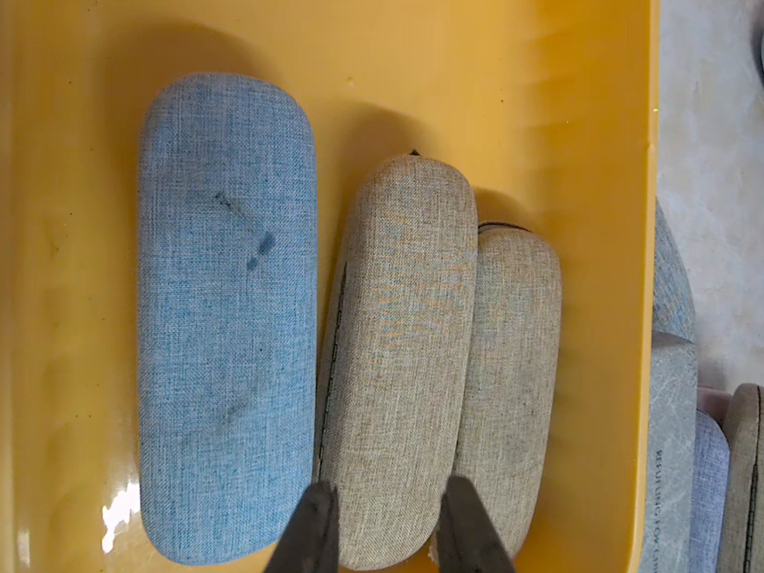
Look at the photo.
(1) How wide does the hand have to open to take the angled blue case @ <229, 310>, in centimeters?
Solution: 5.7
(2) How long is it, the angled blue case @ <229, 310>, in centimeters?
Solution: 15.2
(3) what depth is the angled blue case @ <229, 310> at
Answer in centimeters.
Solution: 16.8
